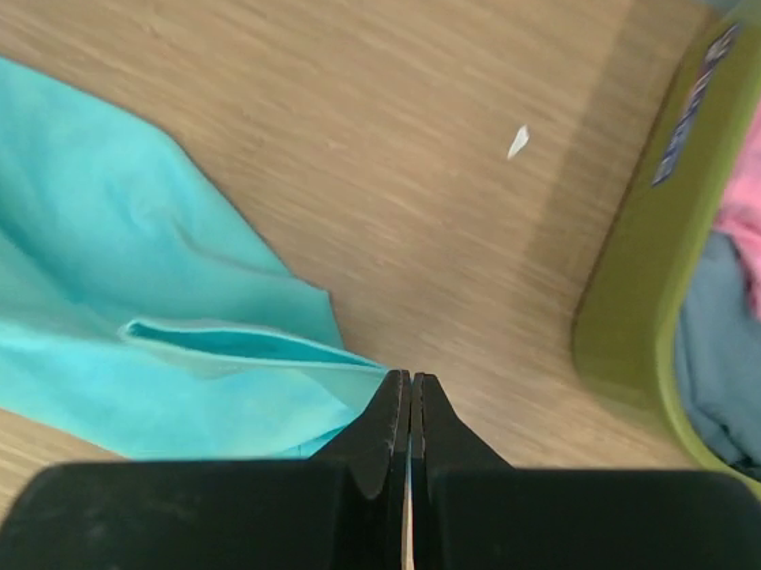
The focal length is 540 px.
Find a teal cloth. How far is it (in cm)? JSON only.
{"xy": [151, 332], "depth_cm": 36.8}
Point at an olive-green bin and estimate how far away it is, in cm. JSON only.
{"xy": [635, 279], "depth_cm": 33.5}
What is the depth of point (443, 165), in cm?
42.8
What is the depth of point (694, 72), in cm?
39.6
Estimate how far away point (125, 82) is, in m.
0.40
